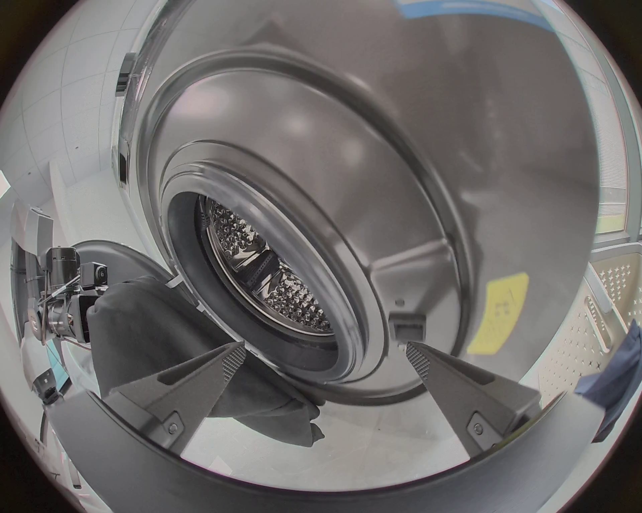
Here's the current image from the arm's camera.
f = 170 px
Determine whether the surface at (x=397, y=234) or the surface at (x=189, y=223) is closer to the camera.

surface at (x=397, y=234)

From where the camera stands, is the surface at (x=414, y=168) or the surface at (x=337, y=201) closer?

surface at (x=414, y=168)

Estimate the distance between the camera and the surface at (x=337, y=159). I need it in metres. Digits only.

0.067

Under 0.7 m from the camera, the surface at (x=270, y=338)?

yes

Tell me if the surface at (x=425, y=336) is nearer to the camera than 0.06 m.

no

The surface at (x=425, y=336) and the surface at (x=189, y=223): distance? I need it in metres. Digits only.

0.318

